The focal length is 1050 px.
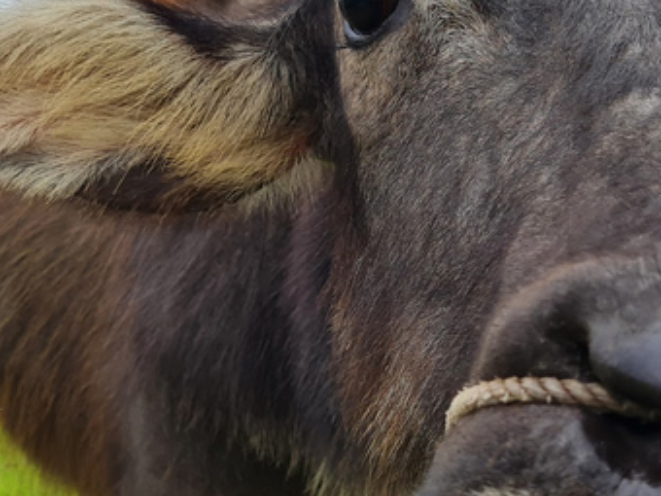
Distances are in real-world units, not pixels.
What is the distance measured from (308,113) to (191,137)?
290 mm

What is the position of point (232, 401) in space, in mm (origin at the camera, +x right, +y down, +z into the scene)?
(-260, 410, 2854)

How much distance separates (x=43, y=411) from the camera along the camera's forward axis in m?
3.93

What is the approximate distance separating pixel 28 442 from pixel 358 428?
2.24m

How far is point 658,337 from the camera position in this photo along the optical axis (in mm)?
1155

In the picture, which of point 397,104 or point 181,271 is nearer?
point 397,104

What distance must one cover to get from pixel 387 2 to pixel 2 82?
1.04m

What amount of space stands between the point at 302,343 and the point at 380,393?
1.76 feet

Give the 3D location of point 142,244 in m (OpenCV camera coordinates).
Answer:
(-0.57, -0.01, 3.27)

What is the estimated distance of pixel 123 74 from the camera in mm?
2534

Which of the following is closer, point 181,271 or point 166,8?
point 166,8

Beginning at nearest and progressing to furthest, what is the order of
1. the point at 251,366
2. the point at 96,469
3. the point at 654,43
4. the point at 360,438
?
the point at 654,43 → the point at 360,438 → the point at 251,366 → the point at 96,469

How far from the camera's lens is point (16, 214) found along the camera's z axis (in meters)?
4.23

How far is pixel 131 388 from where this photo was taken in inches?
122

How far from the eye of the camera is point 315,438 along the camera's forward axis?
2.71 m

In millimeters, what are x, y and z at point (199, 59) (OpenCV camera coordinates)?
(-314, -455, 2535)

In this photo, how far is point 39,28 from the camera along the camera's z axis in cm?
252

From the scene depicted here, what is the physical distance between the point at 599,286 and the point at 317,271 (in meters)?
1.38

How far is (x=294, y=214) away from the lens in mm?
2788

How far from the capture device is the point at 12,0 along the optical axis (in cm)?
261

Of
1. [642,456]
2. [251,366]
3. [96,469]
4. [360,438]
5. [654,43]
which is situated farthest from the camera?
[96,469]

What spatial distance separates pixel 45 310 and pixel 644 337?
3.05 m

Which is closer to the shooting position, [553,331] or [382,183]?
[553,331]
